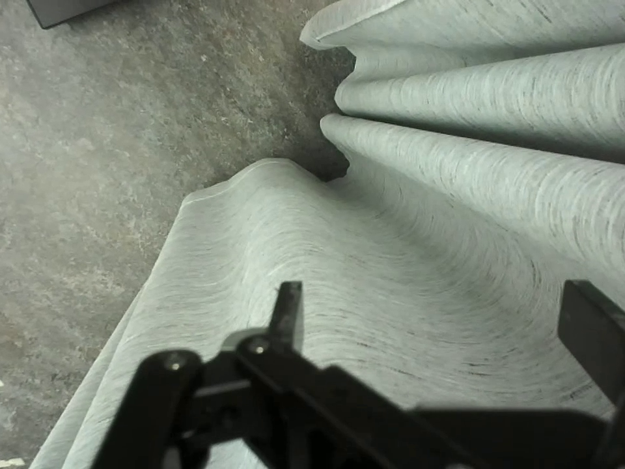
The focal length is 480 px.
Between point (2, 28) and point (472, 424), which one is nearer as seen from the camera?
point (472, 424)

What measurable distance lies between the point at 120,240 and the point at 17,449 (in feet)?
2.520

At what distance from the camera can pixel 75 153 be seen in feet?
4.407

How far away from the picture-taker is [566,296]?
0.153m

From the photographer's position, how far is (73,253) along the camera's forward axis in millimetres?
1414

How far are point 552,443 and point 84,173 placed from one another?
145.6 cm

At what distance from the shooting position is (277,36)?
4.302ft

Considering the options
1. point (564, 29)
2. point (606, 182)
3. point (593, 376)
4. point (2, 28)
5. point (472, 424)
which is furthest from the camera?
point (2, 28)

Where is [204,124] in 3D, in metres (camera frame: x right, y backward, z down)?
(-0.301, -1.355, -0.309)

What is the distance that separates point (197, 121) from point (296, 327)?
4.272ft

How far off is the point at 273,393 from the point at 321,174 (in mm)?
1343

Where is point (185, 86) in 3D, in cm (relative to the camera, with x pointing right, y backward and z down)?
(-34.4, -132.2, -40.3)

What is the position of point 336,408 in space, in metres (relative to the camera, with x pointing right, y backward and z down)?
(0.004, -0.087, 0.032)

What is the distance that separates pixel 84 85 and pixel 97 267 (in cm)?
50.9

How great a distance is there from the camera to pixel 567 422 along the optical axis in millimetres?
90

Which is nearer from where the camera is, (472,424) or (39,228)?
(472,424)

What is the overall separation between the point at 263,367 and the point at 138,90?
4.441 ft

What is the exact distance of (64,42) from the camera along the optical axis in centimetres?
125.9

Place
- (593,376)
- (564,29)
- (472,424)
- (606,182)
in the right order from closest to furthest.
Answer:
(472,424)
(593,376)
(606,182)
(564,29)

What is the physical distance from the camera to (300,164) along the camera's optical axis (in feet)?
4.635

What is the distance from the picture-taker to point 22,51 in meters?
1.258

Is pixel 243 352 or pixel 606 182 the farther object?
pixel 606 182

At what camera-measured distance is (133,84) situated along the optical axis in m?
1.307
